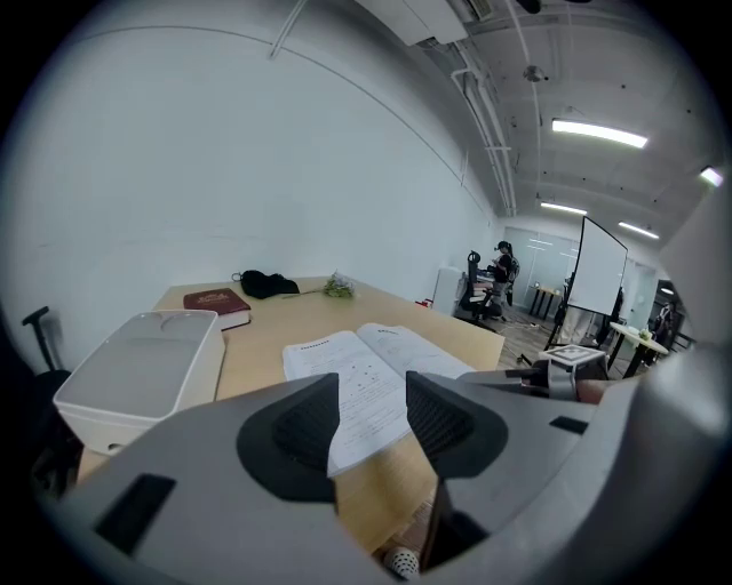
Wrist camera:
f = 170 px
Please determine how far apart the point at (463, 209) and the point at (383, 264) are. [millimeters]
About 2107 mm, straight-line.
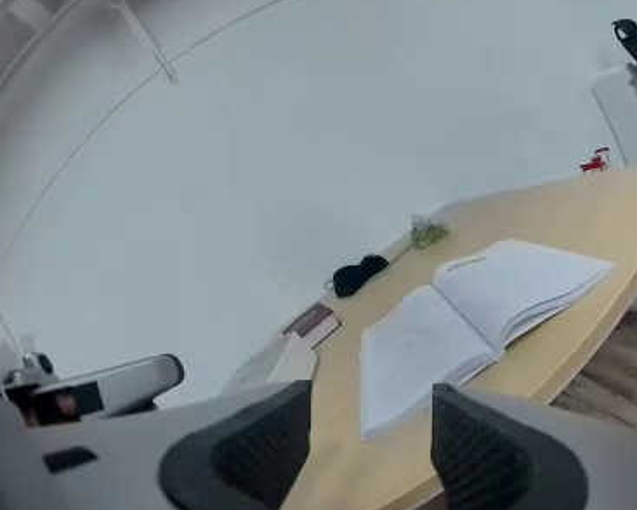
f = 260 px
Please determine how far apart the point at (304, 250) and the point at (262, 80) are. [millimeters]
About 840 mm, straight-line.
